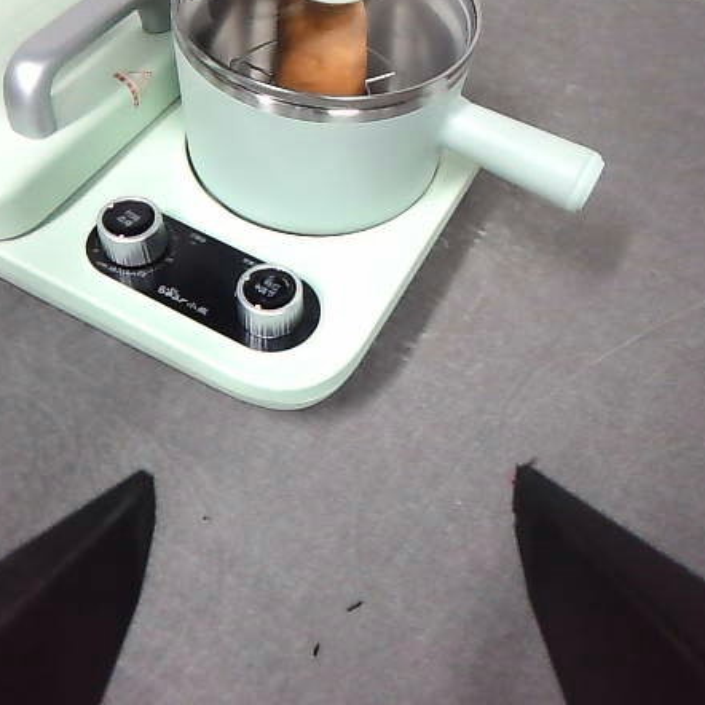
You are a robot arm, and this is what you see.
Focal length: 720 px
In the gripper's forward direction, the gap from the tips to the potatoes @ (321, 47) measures 282mm.
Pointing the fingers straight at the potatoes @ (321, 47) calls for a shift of 6mm left and 69mm up.
